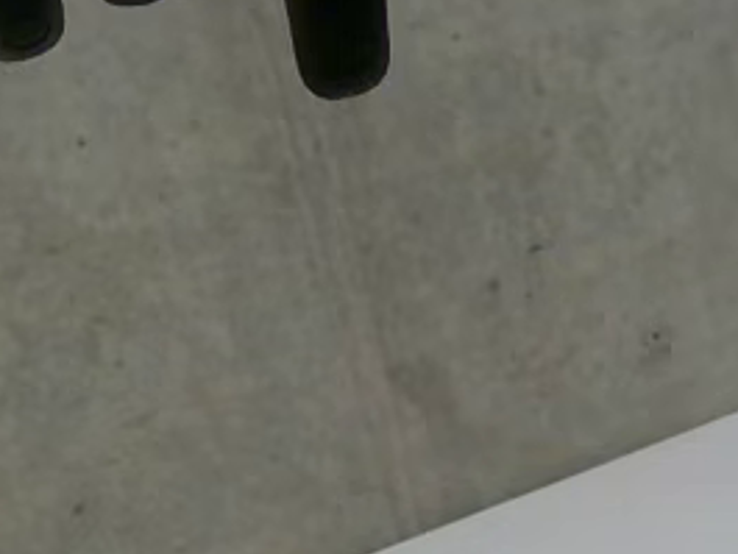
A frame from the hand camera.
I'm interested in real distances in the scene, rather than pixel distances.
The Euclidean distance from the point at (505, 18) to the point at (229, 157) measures 204 mm.
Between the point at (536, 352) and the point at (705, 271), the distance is 143 mm.
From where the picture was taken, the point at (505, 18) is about 729 mm away.
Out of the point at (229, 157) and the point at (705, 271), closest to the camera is the point at (229, 157).
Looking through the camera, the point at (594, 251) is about 769 mm away.
